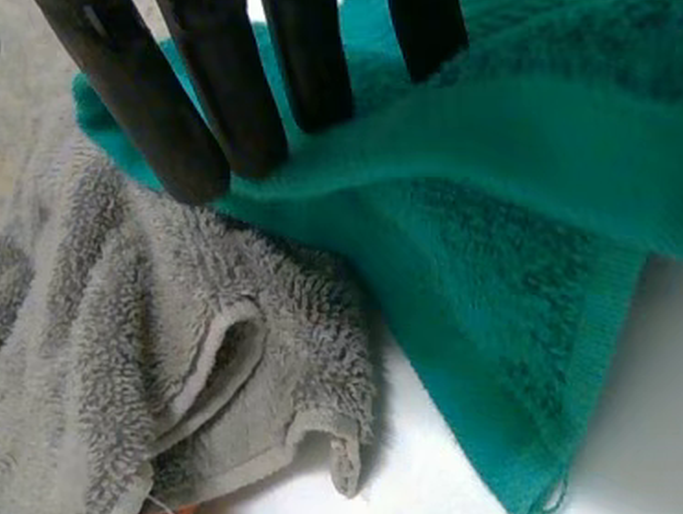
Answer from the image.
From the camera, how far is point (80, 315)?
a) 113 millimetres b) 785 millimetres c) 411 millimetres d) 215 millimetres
d)

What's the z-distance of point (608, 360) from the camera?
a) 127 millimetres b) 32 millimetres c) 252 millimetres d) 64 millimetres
a)

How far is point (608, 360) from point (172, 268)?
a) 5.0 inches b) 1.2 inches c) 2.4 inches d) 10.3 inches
a)

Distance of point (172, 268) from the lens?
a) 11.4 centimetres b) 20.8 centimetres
b)

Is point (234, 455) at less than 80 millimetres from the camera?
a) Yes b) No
b)

